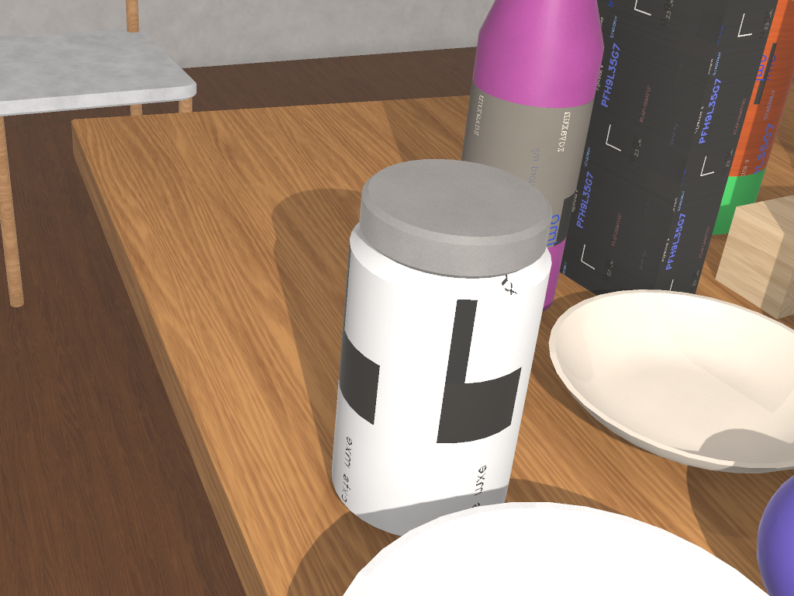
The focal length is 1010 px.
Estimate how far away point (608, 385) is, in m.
0.473
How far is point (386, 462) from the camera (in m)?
0.358
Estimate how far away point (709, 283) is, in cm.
57.9
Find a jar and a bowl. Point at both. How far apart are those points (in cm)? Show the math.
Jar: at (437, 339), depth ≈ 32.8 cm
Bowl: at (683, 376), depth ≈ 48.5 cm
Gap across the image ≈ 12.7 cm
Depth gap = 48.5 − 32.8 = 15.7 cm
Straight-line distance = √(gap across the image² + depth gap²) = √(12.7² + 15.7²) = 20.2 cm
